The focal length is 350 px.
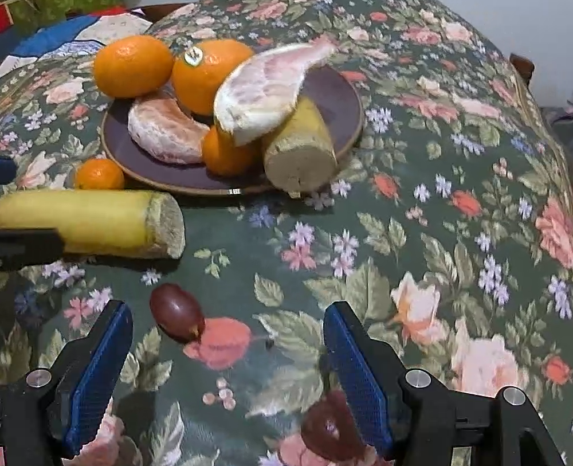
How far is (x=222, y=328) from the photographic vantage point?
14.9 centimetres

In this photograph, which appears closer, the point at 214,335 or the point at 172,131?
the point at 214,335

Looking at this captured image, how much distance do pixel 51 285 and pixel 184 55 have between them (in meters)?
0.174

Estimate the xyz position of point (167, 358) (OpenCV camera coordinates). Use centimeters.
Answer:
(-4.8, 5.3, 13.6)

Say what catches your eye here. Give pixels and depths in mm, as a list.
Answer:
- loose mandarin (100, 175): 181 mm
- dark plate (328, 94): 257 mm
- round table (466, 185): 224 mm

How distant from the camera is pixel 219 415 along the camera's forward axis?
0.123 meters

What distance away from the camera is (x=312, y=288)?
164 millimetres

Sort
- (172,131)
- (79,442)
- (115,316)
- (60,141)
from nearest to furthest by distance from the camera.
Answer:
1. (79,442)
2. (115,316)
3. (172,131)
4. (60,141)

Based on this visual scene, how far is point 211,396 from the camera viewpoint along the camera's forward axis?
12.8 centimetres

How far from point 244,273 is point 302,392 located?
64 millimetres

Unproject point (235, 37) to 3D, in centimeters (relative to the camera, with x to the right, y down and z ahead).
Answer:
(-6.4, -28.2, 45.4)

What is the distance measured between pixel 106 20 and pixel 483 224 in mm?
1102

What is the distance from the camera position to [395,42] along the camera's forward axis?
448 millimetres

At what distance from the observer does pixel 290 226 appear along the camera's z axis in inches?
7.32

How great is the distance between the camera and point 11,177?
0.170 m

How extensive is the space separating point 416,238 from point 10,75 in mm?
541

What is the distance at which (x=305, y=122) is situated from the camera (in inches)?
6.62
